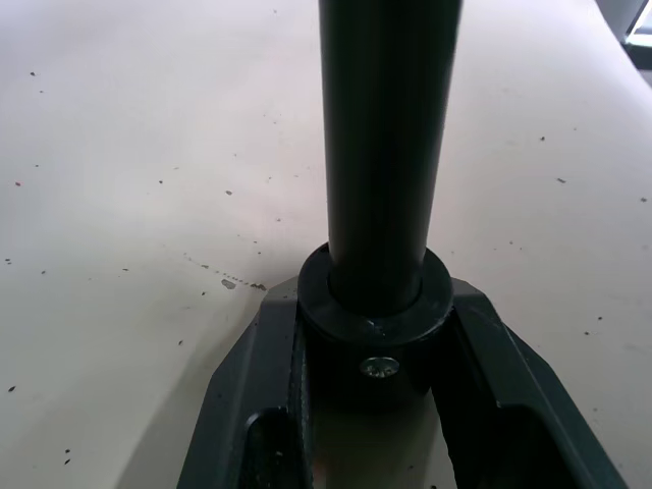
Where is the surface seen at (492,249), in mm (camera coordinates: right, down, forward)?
(51, 1, 122)

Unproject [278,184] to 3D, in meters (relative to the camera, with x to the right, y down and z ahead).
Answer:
(-0.016, -0.021, 0.140)

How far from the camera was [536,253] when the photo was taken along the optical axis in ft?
0.402

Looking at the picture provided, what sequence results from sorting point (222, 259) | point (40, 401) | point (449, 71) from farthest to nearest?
point (222, 259) → point (40, 401) → point (449, 71)

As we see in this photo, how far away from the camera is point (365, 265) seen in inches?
2.45

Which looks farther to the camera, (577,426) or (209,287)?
(209,287)

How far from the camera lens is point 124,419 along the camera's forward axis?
3.43 inches

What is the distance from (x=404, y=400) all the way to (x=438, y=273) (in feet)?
0.085

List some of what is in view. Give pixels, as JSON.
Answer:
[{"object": "bared black rod", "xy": [385, 153]}]

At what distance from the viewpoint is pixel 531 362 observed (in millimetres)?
63

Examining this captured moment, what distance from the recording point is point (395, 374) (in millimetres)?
70

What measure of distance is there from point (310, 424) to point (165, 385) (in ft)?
0.130

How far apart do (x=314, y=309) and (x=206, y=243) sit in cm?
6.3

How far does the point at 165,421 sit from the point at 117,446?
10 millimetres

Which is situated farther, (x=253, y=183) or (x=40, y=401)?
(x=253, y=183)

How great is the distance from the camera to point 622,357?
10.0 centimetres

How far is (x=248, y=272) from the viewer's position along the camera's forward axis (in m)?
0.115

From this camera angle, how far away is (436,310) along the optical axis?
6.8 centimetres
